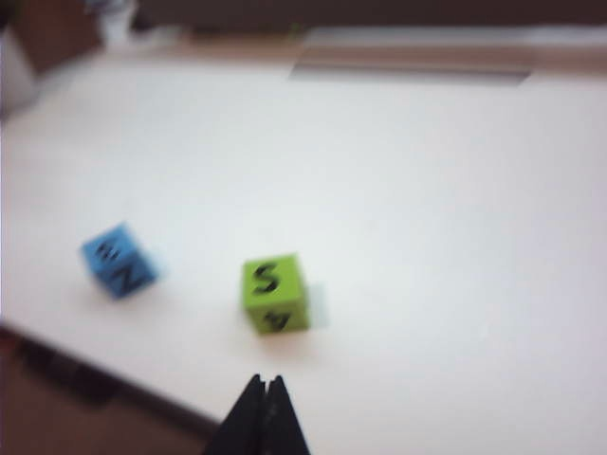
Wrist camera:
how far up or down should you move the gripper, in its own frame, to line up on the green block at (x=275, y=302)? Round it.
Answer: Down by 6 in
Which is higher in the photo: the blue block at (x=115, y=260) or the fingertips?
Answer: The blue block at (x=115, y=260)
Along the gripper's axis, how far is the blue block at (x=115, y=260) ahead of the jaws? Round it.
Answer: Roughly 11 in
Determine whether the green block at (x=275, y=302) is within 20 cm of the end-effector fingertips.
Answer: No
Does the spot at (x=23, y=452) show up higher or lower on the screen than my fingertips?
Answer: Lower
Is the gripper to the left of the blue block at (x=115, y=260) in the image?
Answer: No
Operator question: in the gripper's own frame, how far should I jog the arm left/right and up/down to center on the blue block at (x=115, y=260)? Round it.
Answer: Left by 7 in, down by 7 in
